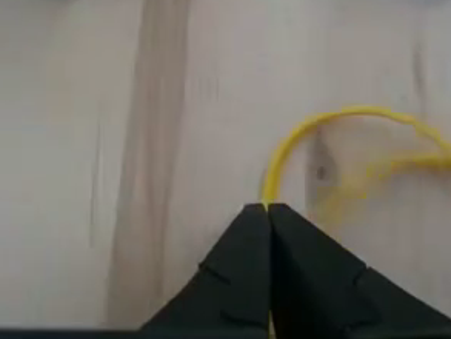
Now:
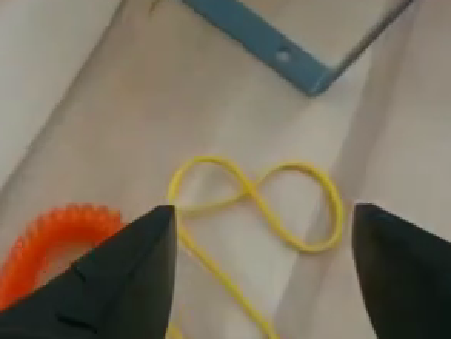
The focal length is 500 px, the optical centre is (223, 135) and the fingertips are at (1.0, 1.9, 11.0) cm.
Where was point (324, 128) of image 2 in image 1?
[104, 26]
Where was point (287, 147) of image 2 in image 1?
[57, 70]
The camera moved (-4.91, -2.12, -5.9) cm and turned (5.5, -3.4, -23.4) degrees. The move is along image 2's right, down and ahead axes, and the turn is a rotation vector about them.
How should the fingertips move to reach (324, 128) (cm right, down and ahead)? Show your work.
In image 1: (104, 26)
Lens distortion: small
Corrected for the turn = (104, 26) rotated by (-5.5, 3.4, 23.4) degrees = (178, 44)
Parallax in x = 178 - 324 = -146 px
Pixels from centre = 178 - 223 = -45 px
Depth = (focal length * move right - pixels from centre * move ahead) / parallax = (500 * (-4.91) - (-45) * (-5.9)) / (-146) = (-2455 - 265.5) / (-146) = -2720.5 / (-146) = 18.6 cm
Right of the camera = (x - centre x) * depth / focal length = (324 - 223) * 18.6 / 500 = 3.8 cm
Down from the camera = (y - centre y) * depth / focal length = (128 - 135) * 18.6 / 500 = -0.3 cm
Offset = (right, down, depth) - fingertips = (3.8, -0.3, 18.6) - (1.0, 1.9, 11.0) = (2.8, -2.2, 7.6) cm
Between the fingers? no
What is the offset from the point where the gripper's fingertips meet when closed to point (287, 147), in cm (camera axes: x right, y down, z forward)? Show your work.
In image 1: (57, 70)
Lens distortion: small
Corrected for the turn = (57, 70) rotated by (-5.5, 3.4, 23.4) degrees = (119, 65)
Parallax in x = 119 - 287 = -168 px
Pixels from centre = 119 - 223 = -104 px
Depth = (focal length * move right - pixels from centre * move ahead) / parallax = (500 * (-4.91) - (-104) * (-5.9)) / (-168) = (-2455 - 613.6) / (-168) = -3068.6 / (-168) = 18.3 cm
Right of the camera = (x - centre x) * depth / focal length = (287 - 223) * 18.3 / 500 = 2.3 cm
Down from the camera = (y - centre y) * depth / focal length = (147 - 135) * 18.3 / 500 = 0.4 cm
Offset = (right, down, depth) - fingertips = (2.3, 0.4, 18.3) - (1.0, 1.9, 11.0) = (1.3, -1.5, 7.3) cm
Between the fingers? no
